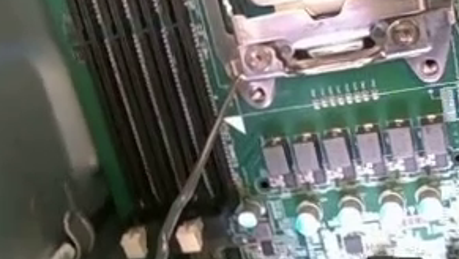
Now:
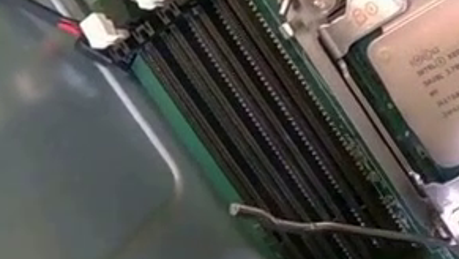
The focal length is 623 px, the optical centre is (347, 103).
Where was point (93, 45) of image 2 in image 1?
out of view
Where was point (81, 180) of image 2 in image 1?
out of view
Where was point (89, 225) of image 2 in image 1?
out of view
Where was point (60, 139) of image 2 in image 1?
out of view
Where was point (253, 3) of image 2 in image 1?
out of view
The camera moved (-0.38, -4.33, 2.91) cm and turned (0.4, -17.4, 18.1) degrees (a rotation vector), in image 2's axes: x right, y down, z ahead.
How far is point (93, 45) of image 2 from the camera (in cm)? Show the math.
In image 1: out of view, so can't triangulate
Estimated depth ~ 16.5 cm
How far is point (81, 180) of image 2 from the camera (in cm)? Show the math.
In image 1: out of view, so can't triangulate
Estimated depth ~ 15.9 cm
